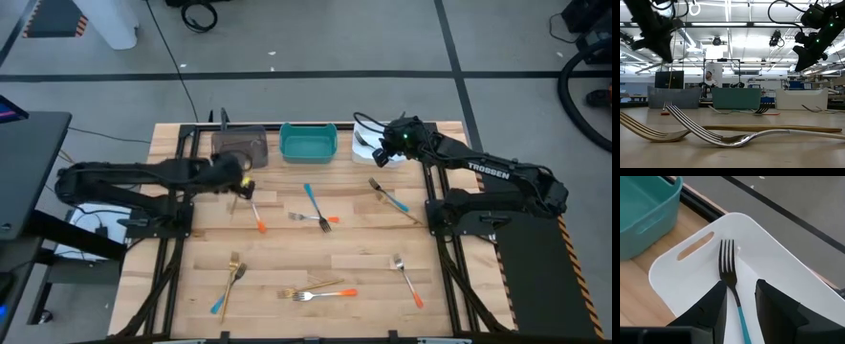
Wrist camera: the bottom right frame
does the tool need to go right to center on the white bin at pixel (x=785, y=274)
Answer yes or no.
yes

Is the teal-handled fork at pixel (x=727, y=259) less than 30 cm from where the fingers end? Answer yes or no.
yes

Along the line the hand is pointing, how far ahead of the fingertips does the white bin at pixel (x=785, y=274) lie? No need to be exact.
12 cm

